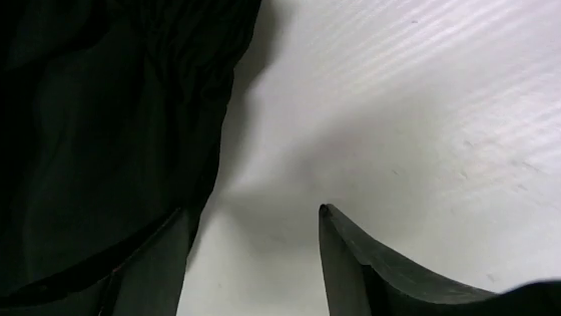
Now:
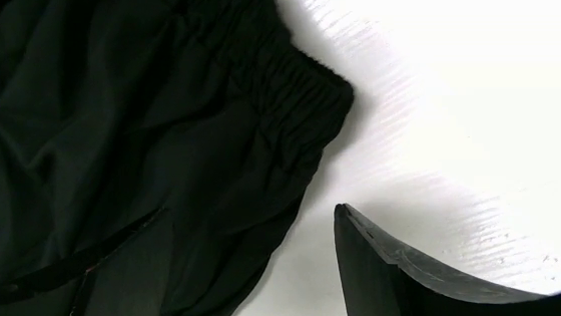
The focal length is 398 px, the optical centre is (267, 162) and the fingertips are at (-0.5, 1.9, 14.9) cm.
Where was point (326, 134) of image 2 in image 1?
[230, 47]
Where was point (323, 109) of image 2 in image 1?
[217, 15]
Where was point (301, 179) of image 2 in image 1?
[211, 113]
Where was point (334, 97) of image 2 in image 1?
out of view
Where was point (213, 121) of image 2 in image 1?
[98, 48]
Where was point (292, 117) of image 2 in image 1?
[179, 32]
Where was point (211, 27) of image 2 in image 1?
out of view
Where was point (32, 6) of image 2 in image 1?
out of view
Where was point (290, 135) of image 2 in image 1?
[182, 57]
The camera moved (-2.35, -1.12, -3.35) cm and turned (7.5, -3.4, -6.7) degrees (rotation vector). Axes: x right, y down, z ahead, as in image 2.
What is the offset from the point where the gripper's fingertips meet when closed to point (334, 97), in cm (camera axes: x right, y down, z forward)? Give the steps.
In image 1: out of view, so can't triangulate
Depth by eye: about 17.0 cm
Right of the camera = (x - centre x) * depth / focal length = (334 - 267) * 17.0 / 398 = 2.9 cm
Down from the camera = (y - centre y) * depth / focal length = (97 - 162) * 17.0 / 398 = -2.8 cm
From the fingertips = (right, down, depth) - fingertips = (2.9, -2.8, 17.0) - (-0.5, 1.9, 14.9) = (3.4, -4.7, 2.1) cm
Is that point where the fingertips would close? no
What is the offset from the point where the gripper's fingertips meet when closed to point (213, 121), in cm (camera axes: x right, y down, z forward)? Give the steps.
In image 1: (98, 48)
Lens distortion: small
Corrected for the turn = (98, 48) rotated by (-7.5, 3.4, 6.7) degrees = (140, 88)
Parallax in x = 140 - 213 = -73 px
Pixels from centre = 140 - 267 = -127 px
Depth = (focal length * move right - pixels from centre * move ahead) / parallax = (398 * (-2.35) - (-127) * (-3.35)) / (-73) = (-935.3 - 425.45) / (-73) = -1360.75 / (-73) = 18.6 cm
Right of the camera = (x - centre x) * depth / focal length = (213 - 267) * 18.6 / 398 = -2.5 cm
Down from the camera = (y - centre y) * depth / focal length = (121 - 162) * 18.6 / 398 = -1.9 cm
From the fingertips = (right, down, depth) - fingertips = (-2.5, -1.9, 18.6) - (-0.5, 1.9, 14.9) = (-2.0, -3.8, 3.7) cm
Is that point where the fingertips would close? no
